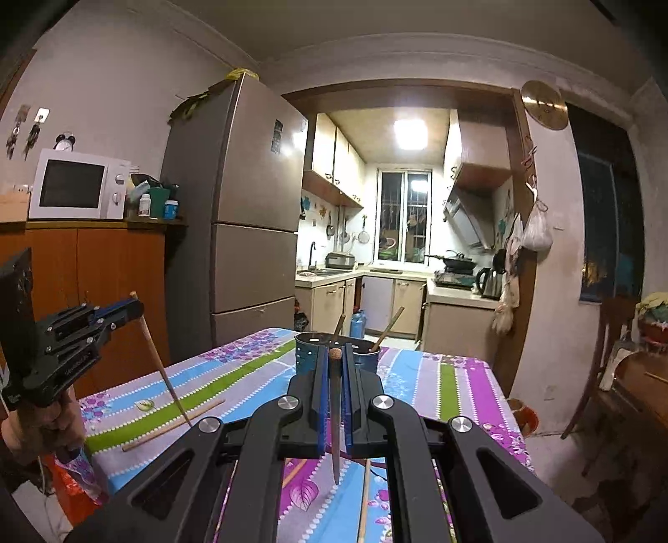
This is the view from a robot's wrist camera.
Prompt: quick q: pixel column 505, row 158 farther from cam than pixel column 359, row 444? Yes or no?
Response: yes

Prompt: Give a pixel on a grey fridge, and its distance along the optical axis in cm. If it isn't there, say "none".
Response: column 246, row 209, 100.0 centimetres

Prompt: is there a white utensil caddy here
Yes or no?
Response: no

